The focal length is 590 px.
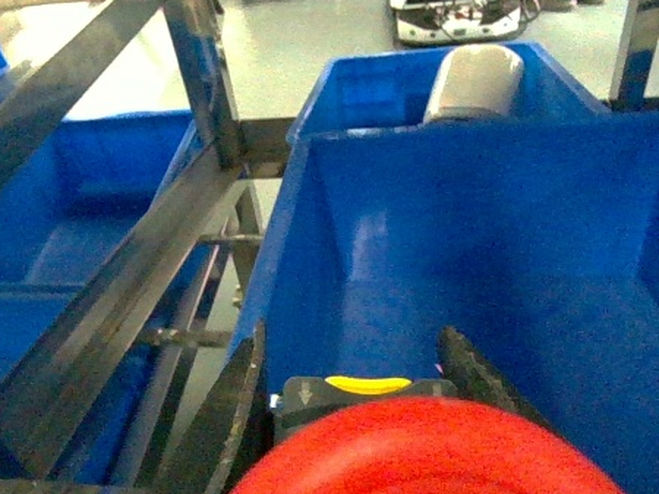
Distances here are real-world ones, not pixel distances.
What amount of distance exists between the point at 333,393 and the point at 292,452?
26 millimetres

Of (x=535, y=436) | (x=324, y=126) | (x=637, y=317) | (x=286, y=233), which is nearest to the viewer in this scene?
(x=535, y=436)

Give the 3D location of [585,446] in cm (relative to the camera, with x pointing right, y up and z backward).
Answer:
(19.3, -15.1, -46.1)

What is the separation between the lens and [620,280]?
0.601 m

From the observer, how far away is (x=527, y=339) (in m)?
0.556

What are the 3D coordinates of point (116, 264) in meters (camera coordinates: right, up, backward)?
(-0.248, -0.020, -0.675)

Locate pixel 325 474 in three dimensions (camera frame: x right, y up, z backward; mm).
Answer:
(0, -24, -62)

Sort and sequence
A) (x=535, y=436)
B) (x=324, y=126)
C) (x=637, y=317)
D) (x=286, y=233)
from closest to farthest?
(x=535, y=436)
(x=286, y=233)
(x=637, y=317)
(x=324, y=126)

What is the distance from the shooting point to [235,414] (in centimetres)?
7.4

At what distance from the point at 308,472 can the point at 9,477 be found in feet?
1.552

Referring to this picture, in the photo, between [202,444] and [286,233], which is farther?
[286,233]

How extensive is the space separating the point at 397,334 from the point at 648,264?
0.250 m

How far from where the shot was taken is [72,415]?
20.95 inches

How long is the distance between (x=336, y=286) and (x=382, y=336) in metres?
0.075

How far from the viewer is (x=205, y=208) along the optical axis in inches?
37.25

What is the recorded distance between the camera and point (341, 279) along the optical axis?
2.105 feet

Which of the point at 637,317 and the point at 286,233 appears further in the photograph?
the point at 637,317

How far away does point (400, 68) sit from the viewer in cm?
96.4

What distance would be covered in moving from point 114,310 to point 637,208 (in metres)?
0.548

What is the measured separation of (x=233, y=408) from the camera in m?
0.075

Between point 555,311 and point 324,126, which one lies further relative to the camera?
point 324,126

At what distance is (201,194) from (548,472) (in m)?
0.932

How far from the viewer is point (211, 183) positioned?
3.294ft
